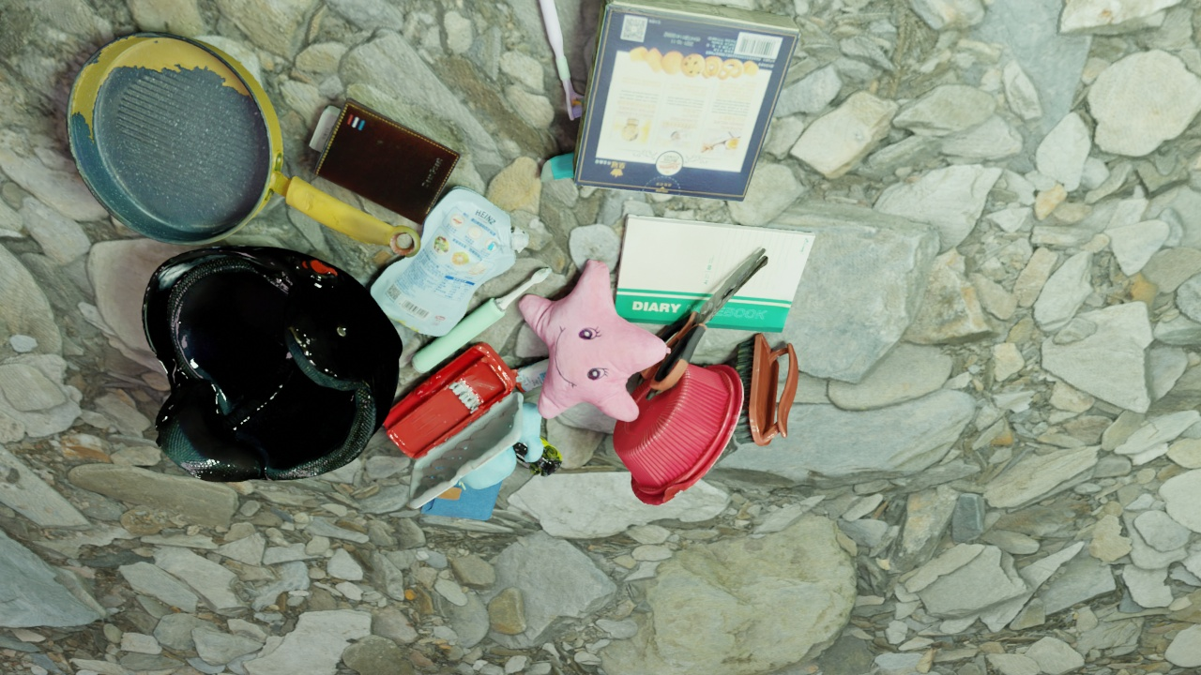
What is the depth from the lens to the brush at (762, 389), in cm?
101.9
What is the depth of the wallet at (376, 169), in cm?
86.3
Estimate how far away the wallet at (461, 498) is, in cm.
121.8
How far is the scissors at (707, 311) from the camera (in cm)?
97.9
